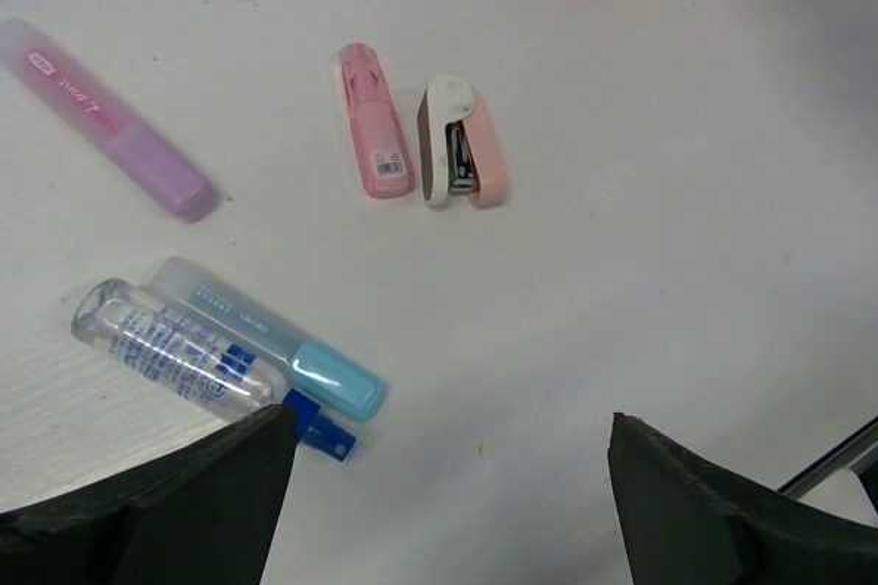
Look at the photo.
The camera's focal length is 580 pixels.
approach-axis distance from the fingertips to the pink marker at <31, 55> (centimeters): 18.8
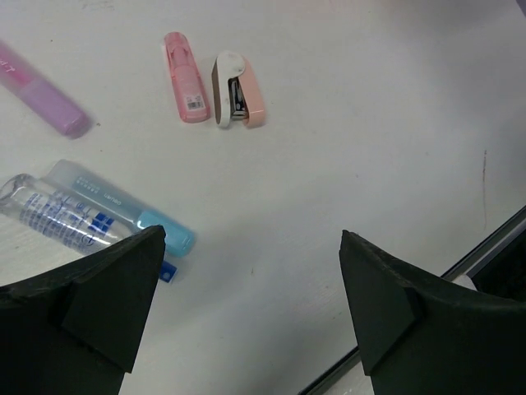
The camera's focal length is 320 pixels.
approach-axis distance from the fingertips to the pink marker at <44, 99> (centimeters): 12.8
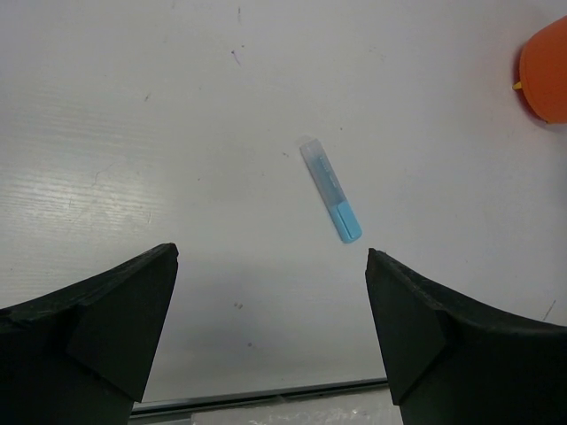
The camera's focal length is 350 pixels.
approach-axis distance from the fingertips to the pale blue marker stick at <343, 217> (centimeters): 15.1
